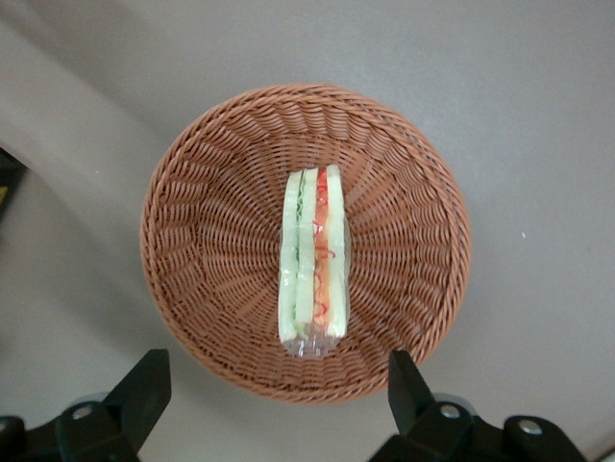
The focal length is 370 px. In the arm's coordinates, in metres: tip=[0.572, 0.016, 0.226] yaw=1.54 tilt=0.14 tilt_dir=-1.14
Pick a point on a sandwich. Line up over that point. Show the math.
Sandwich: pixel (313, 261)
Spot straight below the gripper: (312, 270)
Offset right in the image: about 0.000 m
Offset up in the image: about 0.005 m
Image right, in the arm's axes = (cos(yaw), sin(yaw)) = (cos(1.54), sin(1.54)) = (0.031, 1.000)
Image up, in the arm's axes = (-sin(yaw), cos(yaw)) = (-1.000, 0.031)
Move = offset right * image right + offset up * image up = 0.000 * (0.031, 1.000) + 0.005 * (-1.000, 0.031) = (-0.005, 0.000) m
Goal = tip + move = (0.572, 0.016) + (-0.005, 0.000) = (0.567, 0.016) m
Length of the move = sqrt((-0.005)^2 + 0.000^2) = 0.005 m
Already lined up (within 0.02 m)? 0.005 < 0.02, so yes
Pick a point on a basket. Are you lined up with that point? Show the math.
Basket: pixel (192, 241)
Spot straight below the gripper: (312, 270)
Offset right in the image: about -0.133 m
Offset up in the image: about -0.002 m
Image right, in the arm's axes = (cos(yaw), sin(yaw)) = (cos(1.54), sin(1.54)) = (0.031, 1.000)
Image up, in the arm's axes = (-sin(yaw), cos(yaw)) = (-1.000, 0.031)
Move = offset right * image right + offset up * image up = -0.133 * (0.031, 1.000) + (-0.002) * (-1.000, 0.031) = (-0.002, -0.133) m
Goal = tip + move = (0.572, 0.016) + (-0.002, -0.133) = (0.570, -0.117) m
Length of the move = sqrt((-0.002)^2 + (-0.133)^2) = 0.133 m
Lined up (within 0.02 m)? 0.133 >= 0.02, so no
